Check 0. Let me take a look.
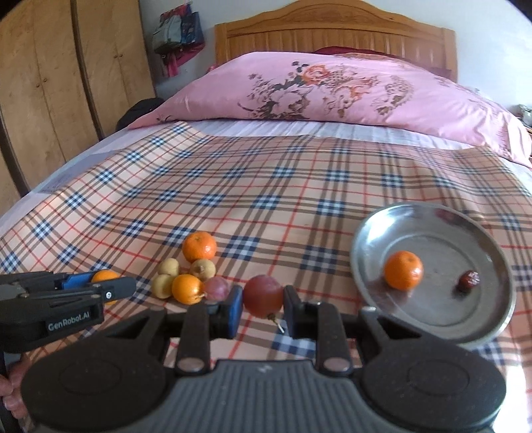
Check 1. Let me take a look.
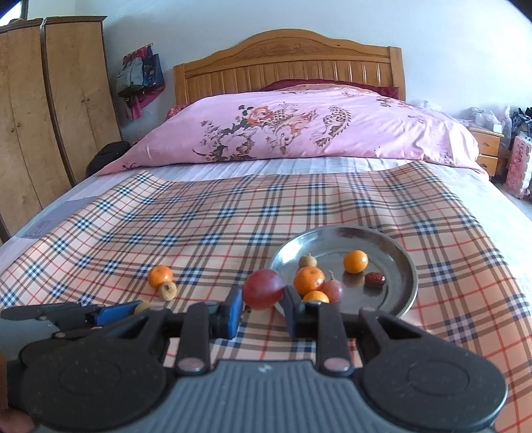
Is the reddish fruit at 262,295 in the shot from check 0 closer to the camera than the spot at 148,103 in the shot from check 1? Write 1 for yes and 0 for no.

1

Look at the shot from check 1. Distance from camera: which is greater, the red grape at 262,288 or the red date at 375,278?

The red date.

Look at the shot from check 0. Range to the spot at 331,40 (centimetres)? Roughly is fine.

139 cm.

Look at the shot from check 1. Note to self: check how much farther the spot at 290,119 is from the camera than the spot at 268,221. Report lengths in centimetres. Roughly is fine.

35 cm.

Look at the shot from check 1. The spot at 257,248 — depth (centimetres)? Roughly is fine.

43 cm.

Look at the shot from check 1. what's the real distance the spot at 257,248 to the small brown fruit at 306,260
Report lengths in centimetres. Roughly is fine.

10 cm.

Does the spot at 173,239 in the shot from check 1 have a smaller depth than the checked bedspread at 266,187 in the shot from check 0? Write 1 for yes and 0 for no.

0

